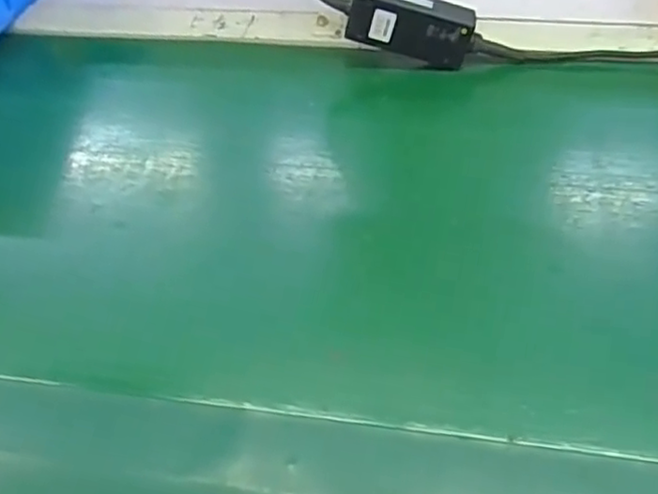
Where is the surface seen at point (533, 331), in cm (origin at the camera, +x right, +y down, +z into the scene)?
(23.0, 9.4, 71.8)

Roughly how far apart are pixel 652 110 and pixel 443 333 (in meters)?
0.33

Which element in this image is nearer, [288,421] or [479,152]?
[288,421]

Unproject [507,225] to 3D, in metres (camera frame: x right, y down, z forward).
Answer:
(0.202, -0.023, 0.728)

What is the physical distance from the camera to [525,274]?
726 mm

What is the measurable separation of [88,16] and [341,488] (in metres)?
0.62

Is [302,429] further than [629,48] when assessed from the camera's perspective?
No

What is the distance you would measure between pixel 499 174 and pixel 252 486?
1.500 feet

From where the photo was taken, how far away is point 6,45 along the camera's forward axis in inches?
30.33

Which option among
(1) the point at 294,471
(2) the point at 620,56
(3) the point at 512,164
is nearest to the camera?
(1) the point at 294,471

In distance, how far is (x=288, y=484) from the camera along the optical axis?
1.279ft

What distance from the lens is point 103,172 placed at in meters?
0.60

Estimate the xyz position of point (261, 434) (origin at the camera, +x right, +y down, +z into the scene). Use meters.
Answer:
(-0.041, 0.116, 0.410)

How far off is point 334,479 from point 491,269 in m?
0.41

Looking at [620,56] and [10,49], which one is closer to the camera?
[620,56]

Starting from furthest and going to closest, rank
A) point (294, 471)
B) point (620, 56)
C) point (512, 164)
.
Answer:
point (512, 164)
point (620, 56)
point (294, 471)

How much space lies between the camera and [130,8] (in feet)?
2.55

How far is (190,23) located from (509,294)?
1.504 ft

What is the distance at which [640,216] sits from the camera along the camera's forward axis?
489mm

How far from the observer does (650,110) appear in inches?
25.73

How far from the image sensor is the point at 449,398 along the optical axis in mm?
744

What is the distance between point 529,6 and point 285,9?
27.1cm

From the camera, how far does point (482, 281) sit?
29.11 inches
